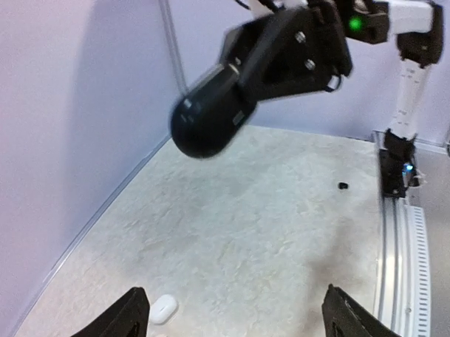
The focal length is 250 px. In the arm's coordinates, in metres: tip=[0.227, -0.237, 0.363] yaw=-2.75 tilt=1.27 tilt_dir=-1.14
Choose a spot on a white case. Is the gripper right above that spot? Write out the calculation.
White case: pixel (162, 309)
Where the gripper would land: below the picture
Gap right in the picture ≈ -0.177 m
Gap up in the picture ≈ 0.101 m
Picture right, in the arm's axes = (cos(yaw), sin(yaw)) = (cos(-2.75), sin(-2.75)) = (-0.924, -0.382)
Picture up, in the arm's axes = (-sin(yaw), cos(yaw)) = (0.382, -0.924)
Move = gap right × picture right + gap up × picture up = -0.177 × (-0.924, -0.382) + 0.101 × (0.382, -0.924) = (0.202, -0.026) m
New position = tip + move = (0.227, -0.237) + (0.202, -0.026) = (0.429, -0.263) m
Length of the move = √(0.202² + (-0.026)²) = 0.204 m
Lined up (within 0.02 m)? 0.204 ≥ 0.02, so no
